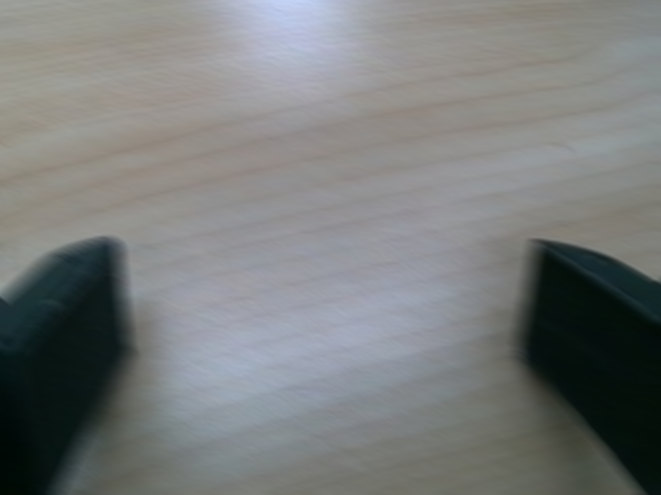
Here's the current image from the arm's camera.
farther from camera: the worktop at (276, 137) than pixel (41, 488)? yes
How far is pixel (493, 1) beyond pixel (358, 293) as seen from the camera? 4.9 cm
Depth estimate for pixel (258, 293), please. 10.7 cm
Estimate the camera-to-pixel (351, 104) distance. 13.4 cm
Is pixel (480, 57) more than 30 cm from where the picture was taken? no
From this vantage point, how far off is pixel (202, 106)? 12.9 cm
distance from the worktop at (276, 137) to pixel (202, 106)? 2.2 cm
